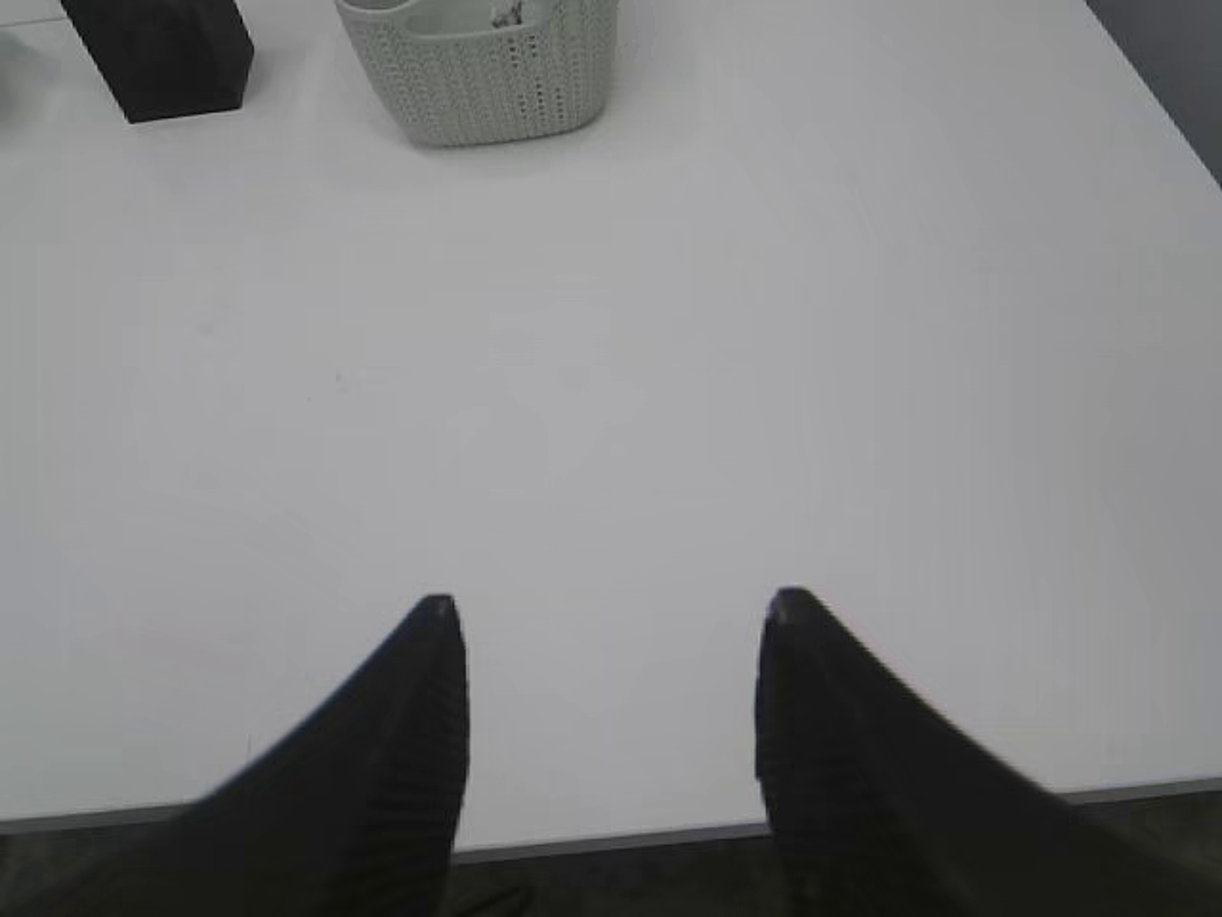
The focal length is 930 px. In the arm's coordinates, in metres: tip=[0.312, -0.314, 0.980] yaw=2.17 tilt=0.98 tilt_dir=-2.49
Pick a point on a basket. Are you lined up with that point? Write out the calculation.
Basket: at (461, 81)
Where the gripper would land, going straight down: (656, 853)
Gap right in the picture ~ -0.087 m
Gap up in the picture ~ 0.379 m
Picture right, in the arm's axes = (cos(yaw), sin(yaw)) = (cos(2.17), sin(2.17)) = (-0.564, 0.826)
Picture up, in the arm's axes = (-sin(yaw), cos(yaw)) = (-0.826, -0.564)
Move = gap right * picture right + gap up * picture up = -0.087 * (-0.564, 0.826) + 0.379 * (-0.826, -0.564) = (-0.264, -0.286) m
New position = tip + move = (0.312, -0.314) + (-0.264, -0.286) = (0.048, -0.600) m
Length of the move = sqrt((-0.264)**2 + (-0.286)**2) = 0.389 m
Lined up (within 0.02 m)? 0.389 >= 0.02, so no
